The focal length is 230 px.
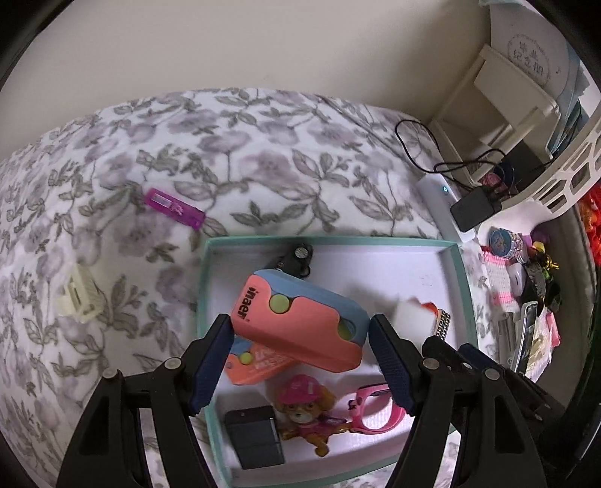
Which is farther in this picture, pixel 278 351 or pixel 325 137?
pixel 325 137

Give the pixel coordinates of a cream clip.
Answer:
(80, 296)

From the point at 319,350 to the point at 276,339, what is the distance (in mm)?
21

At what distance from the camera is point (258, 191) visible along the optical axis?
237mm

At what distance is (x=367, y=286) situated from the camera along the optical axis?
0.230 m

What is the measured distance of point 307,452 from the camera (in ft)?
0.521

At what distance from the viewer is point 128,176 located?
209 millimetres

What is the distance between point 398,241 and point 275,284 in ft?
0.546

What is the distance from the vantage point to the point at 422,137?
379 mm

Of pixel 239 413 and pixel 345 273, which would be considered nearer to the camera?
pixel 239 413

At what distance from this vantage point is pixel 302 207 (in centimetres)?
25.0

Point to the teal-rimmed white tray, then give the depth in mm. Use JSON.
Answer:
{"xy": [202, 285], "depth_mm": 175}

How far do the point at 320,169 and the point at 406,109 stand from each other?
1.174 ft

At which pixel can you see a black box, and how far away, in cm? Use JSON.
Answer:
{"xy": [255, 435], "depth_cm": 13.5}

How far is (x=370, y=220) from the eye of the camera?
0.266 metres

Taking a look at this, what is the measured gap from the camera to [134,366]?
0.157 m

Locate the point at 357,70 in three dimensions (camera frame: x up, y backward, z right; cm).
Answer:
(36.5, -32.7, 11.3)

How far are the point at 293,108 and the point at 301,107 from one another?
15 millimetres

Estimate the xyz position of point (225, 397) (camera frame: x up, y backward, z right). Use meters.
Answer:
(-0.120, -0.166, -0.064)

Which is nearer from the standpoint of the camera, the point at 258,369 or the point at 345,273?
the point at 258,369

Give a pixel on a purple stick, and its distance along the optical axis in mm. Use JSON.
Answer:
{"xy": [175, 208], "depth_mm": 209}
